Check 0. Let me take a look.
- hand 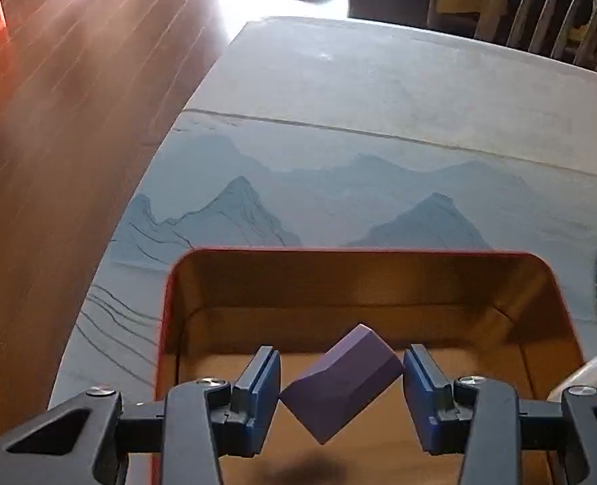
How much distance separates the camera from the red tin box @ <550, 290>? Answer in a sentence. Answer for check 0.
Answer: The distance from the camera to the red tin box @ <550, 290> is 22.7 centimetres.
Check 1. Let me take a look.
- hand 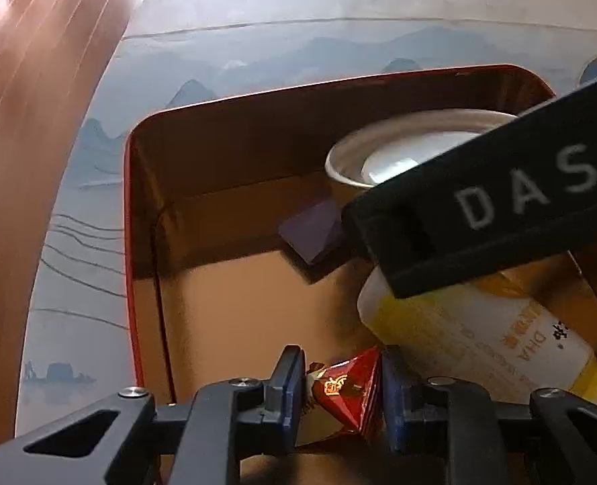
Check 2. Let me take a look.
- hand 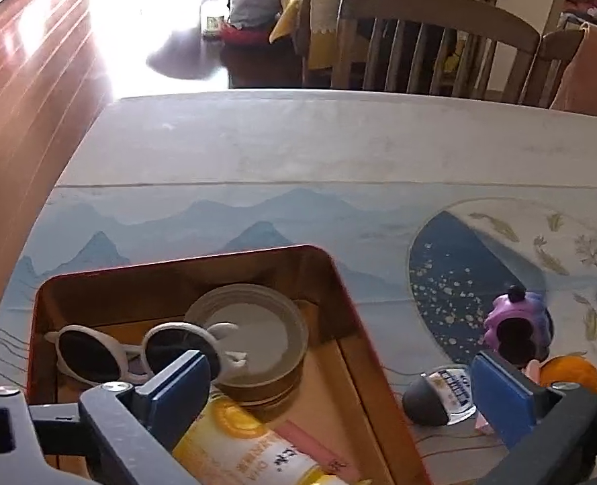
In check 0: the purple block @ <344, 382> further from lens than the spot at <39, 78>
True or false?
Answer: False
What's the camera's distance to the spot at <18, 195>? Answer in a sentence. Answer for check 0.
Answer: The distance from the camera to the spot at <18, 195> is 126.9 centimetres.
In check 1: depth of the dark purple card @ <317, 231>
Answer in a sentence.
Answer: The camera's distance to the dark purple card @ <317, 231> comes out to 21.1 centimetres.
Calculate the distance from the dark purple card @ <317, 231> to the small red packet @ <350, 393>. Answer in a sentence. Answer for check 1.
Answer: The distance separating the dark purple card @ <317, 231> and the small red packet @ <350, 393> is roughly 9.1 centimetres.
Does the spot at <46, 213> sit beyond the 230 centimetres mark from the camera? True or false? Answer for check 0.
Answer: False
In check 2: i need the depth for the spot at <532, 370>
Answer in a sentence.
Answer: The camera depth at the spot at <532, 370> is 27.8 centimetres.
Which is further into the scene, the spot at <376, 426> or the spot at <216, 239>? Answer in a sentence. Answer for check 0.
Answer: Of the pair the spot at <376, 426> and the spot at <216, 239>, the one farther out is the spot at <216, 239>.
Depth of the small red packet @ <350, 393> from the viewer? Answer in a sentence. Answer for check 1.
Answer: Measured from the camera, the small red packet @ <350, 393> is 13.2 centimetres away.
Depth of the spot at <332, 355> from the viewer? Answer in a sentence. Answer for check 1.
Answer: Seen from the camera, the spot at <332, 355> lies at a depth of 19.3 centimetres.
